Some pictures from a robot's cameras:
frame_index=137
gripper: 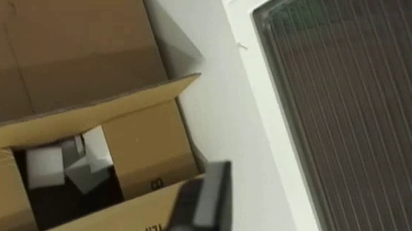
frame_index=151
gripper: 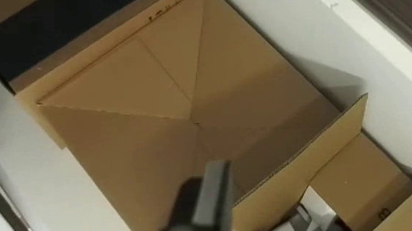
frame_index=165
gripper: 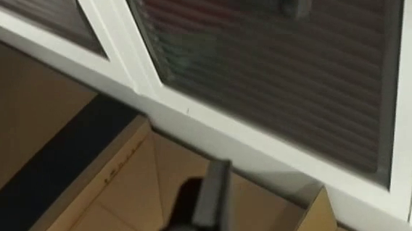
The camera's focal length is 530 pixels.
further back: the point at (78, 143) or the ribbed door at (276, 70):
The point at (78, 143).
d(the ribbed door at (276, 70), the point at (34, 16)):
279 mm.
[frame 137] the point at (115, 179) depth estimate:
1307 mm.
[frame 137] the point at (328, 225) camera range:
405 mm.
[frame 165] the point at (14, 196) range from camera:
1304 mm.
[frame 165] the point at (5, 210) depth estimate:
1285 mm.
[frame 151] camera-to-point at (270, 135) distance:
1301 mm.
